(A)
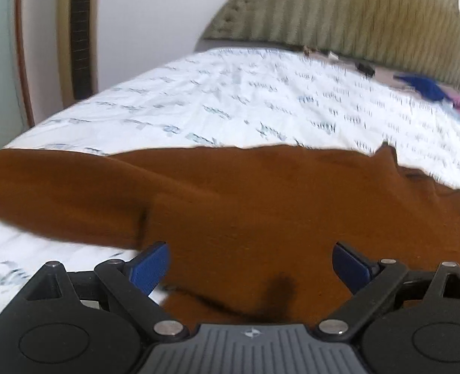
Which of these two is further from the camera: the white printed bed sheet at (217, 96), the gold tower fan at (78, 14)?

The gold tower fan.

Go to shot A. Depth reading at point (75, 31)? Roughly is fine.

25in.

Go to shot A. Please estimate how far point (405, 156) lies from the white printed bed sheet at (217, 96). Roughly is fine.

11in.

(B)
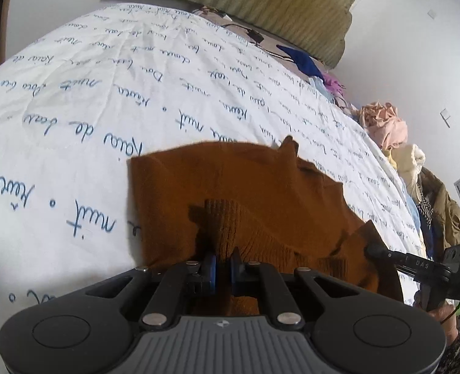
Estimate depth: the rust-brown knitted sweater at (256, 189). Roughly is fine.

9in.

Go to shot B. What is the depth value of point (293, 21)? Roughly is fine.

46in.

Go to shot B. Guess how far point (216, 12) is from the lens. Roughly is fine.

33in.

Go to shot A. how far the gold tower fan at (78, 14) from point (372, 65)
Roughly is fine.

49in.

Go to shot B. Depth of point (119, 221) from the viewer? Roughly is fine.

6in.

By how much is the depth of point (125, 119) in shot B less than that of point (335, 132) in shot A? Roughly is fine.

6in.

